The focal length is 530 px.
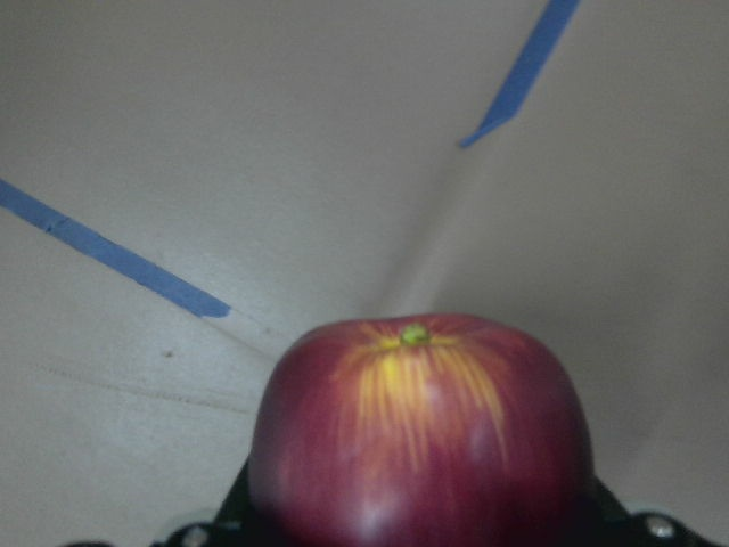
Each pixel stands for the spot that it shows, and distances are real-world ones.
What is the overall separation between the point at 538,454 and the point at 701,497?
0.114 m

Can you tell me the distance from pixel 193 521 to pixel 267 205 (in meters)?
0.131

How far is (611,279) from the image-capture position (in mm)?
190

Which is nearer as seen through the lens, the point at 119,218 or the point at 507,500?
the point at 507,500

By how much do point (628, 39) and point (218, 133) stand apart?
0.154m

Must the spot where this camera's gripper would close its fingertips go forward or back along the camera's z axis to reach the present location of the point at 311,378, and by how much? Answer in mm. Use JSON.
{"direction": "back", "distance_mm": 27}

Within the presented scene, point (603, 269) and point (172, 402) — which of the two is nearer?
point (603, 269)

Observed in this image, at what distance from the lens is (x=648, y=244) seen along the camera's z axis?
0.617ft

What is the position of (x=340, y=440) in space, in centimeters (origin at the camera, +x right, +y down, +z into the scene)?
(-0.6, 3.7, 11.8)

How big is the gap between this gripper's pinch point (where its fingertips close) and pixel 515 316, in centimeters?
6.9

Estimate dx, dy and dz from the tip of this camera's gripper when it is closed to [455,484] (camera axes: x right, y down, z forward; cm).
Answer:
(0.7, -1.4, -5.0)

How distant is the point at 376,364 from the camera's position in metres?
0.131

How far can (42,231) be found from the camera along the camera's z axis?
21.8cm

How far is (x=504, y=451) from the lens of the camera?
116 millimetres

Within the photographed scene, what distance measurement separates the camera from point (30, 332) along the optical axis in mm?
220

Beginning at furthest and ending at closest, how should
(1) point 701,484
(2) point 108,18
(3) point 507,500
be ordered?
(2) point 108,18 → (1) point 701,484 → (3) point 507,500

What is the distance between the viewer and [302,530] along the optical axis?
4.25 inches

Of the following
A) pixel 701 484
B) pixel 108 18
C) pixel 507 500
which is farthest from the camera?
pixel 108 18

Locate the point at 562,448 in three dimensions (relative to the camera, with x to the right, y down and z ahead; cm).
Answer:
(4.6, 4.1, 12.4)

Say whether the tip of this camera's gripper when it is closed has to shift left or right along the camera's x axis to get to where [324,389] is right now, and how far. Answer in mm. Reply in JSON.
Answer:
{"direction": "left", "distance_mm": 22}

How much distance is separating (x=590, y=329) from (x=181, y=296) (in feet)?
0.512

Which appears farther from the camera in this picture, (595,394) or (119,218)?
(119,218)

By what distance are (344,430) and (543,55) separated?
0.151 meters

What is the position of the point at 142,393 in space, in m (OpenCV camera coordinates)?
(-0.091, 0.049, 0.214)

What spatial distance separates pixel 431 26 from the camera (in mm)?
195

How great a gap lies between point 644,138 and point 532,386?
0.110m

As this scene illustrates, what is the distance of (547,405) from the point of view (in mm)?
131
